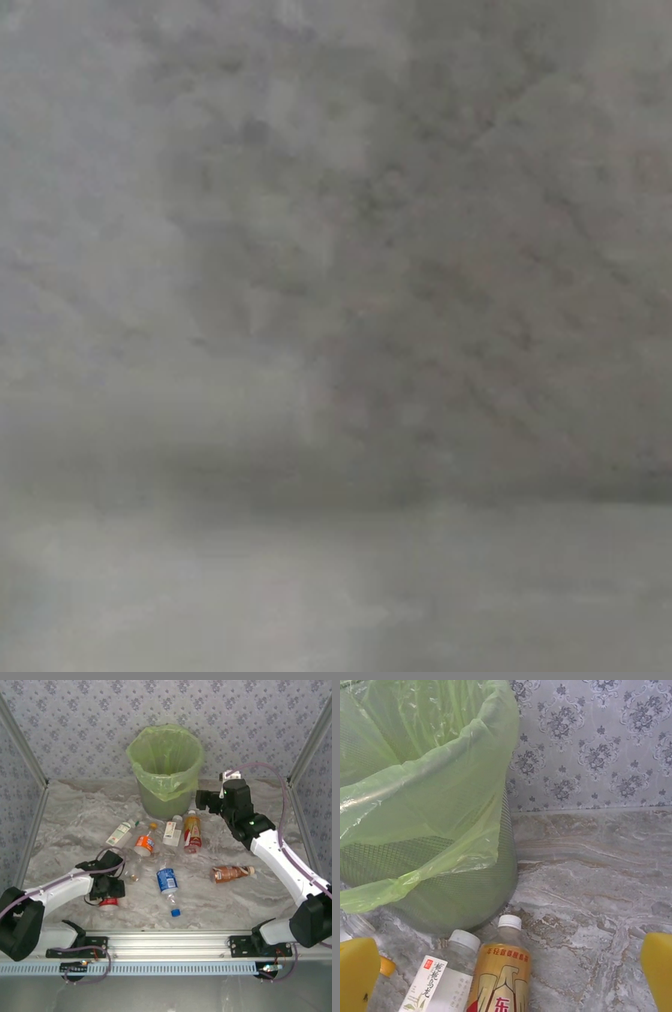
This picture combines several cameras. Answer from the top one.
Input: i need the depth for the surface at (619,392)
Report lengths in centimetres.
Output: 8.0 cm
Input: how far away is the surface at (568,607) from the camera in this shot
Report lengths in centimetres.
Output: 8.5 cm
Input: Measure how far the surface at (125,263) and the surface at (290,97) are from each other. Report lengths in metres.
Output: 0.016 m
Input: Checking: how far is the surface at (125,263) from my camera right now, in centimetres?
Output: 8.3 cm
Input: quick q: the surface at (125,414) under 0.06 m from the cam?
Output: No
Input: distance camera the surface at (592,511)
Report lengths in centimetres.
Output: 8.3 cm
